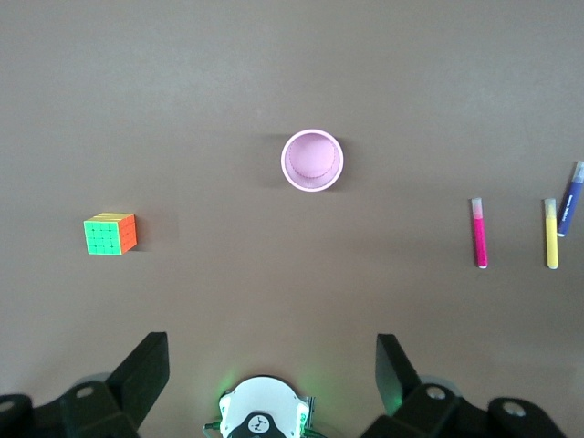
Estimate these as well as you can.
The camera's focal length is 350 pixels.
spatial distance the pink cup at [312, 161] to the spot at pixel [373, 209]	14 centimeters
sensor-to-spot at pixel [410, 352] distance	70 centimeters
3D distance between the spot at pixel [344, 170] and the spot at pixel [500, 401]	53 centimeters
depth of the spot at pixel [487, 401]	73 centimeters
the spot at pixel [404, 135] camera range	59 centimeters
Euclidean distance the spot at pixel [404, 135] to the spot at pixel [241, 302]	43 centimeters
